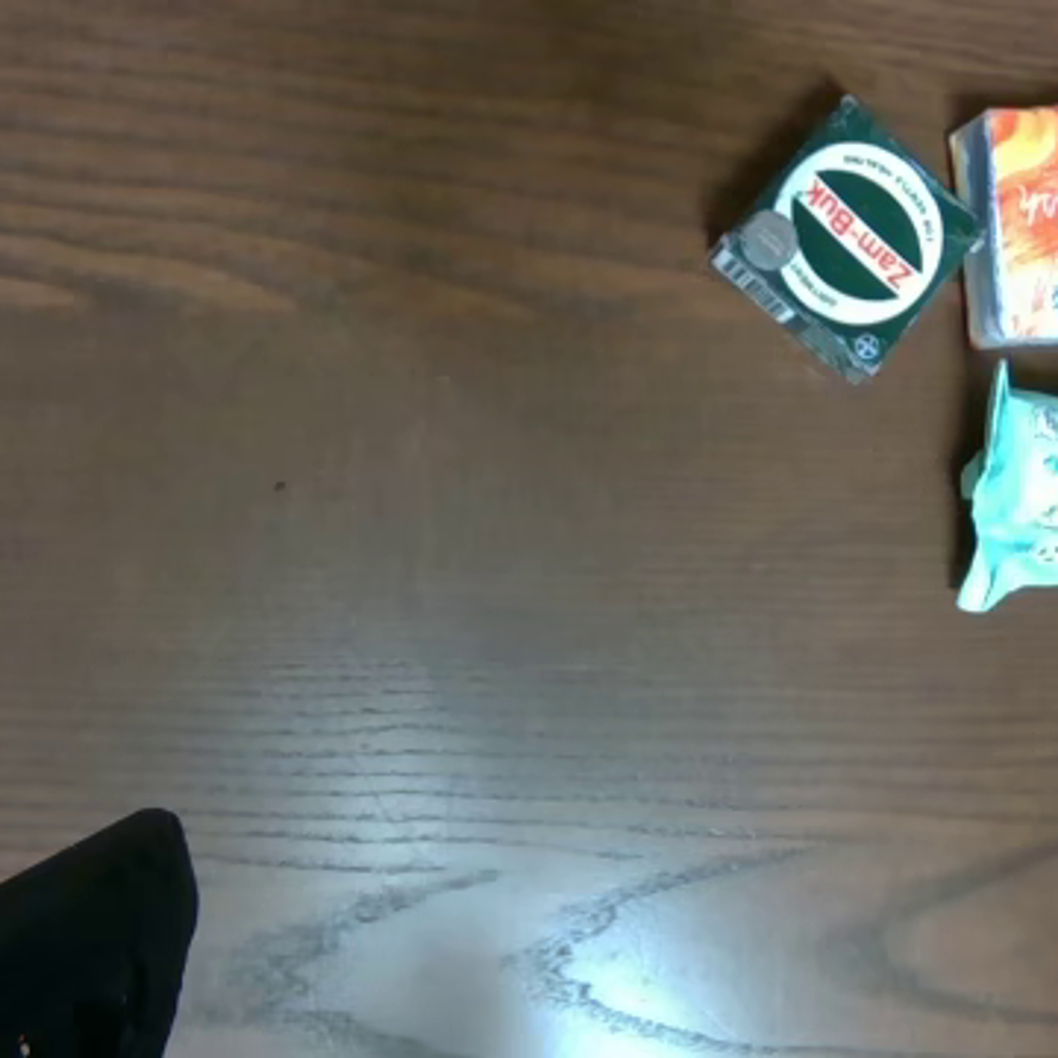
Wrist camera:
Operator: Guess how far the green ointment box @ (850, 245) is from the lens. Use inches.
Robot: That's 11.6 inches.
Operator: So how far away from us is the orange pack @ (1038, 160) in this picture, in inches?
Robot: 11.7 inches.
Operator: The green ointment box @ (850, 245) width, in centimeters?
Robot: Close to 6.1 centimeters.
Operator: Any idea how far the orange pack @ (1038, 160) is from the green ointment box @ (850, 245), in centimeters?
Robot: Around 6.6 centimeters.
